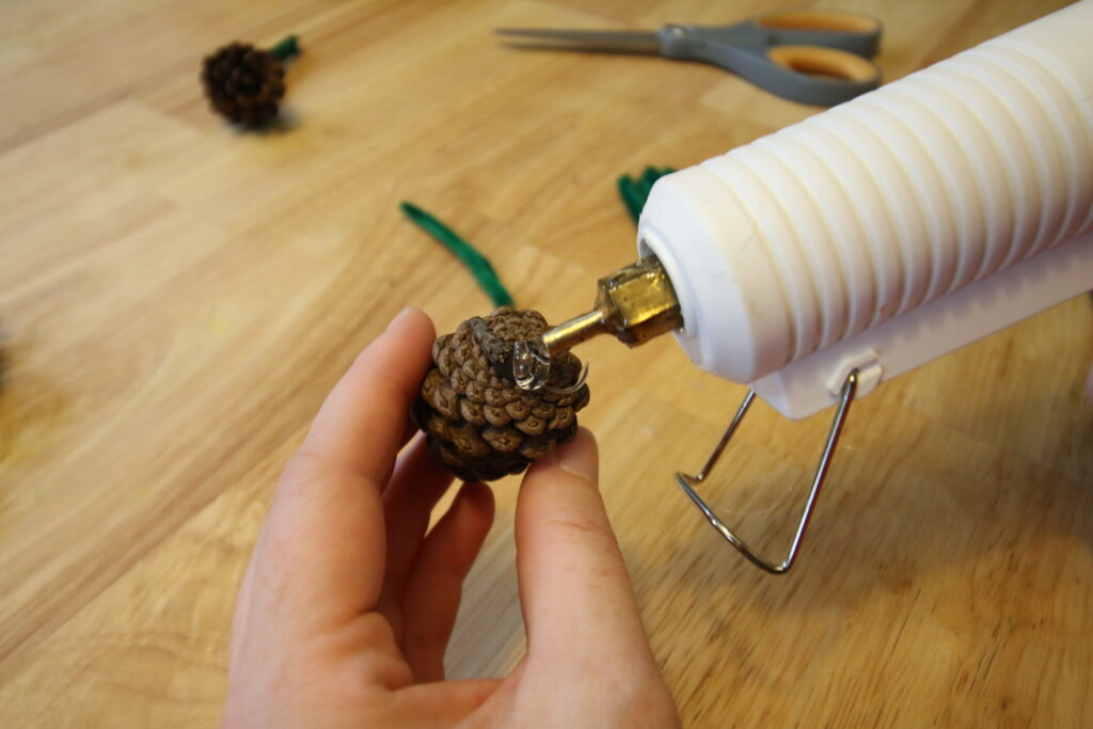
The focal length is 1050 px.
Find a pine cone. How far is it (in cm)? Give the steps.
Location: (493, 398)
Opposite edges: (458, 474), (537, 313)
Span in pixels = sqrt((537 - 458)^2 + (474 - 313)^2) = 179 px
Real span ≈ 4.3 cm
Distance from the camera = focal length * real span / span in pixels = 1050 * 4.3 / 179 = 25.2 cm
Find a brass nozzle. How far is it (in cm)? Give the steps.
Location: (624, 308)
Opposite edges: (545, 344), (671, 287)
Span in pixels = sqrt((671 - 545)^2 + (344 - 287)^2) = 138 px
Real span ≈ 3.1 cm
Distance from the camera = focal length * real span / span in pixels = 1050 * 3.1 / 138 = 23.6 cm
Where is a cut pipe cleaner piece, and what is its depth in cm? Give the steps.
Location: (461, 253)
Opposite edges: (402, 202), (511, 302)
Span in pixels = sqrt((511 - 402)^2 + (302 - 202)^2) = 148 px
Real span ≈ 5.5 cm
Distance from the camera = focal length * real span / span in pixels = 1050 * 5.5 / 148 = 39.0 cm
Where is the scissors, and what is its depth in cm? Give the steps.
Location: (753, 49)
Opposite edges: (496, 30), (870, 56)
Span in pixels = sqrt((870 - 496)^2 + (56 - 30)^2) = 375 px
Real span ≈ 16.8 cm
Distance from the camera = focal length * real span / span in pixels = 1050 * 16.8 / 375 = 47.0 cm
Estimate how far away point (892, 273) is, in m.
0.23
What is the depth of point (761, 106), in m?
0.46
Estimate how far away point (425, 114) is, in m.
0.47
